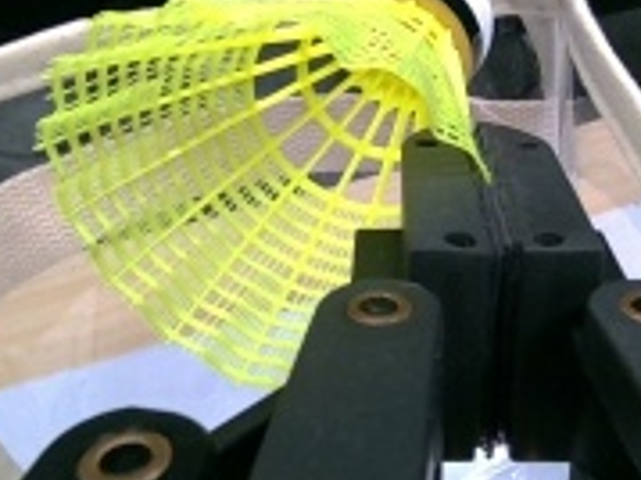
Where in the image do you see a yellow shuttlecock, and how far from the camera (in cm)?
(273, 162), 16.6 centimetres

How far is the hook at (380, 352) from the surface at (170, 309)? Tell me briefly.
I can't spot any hook.

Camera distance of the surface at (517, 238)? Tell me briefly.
The depth is 8.5 centimetres.

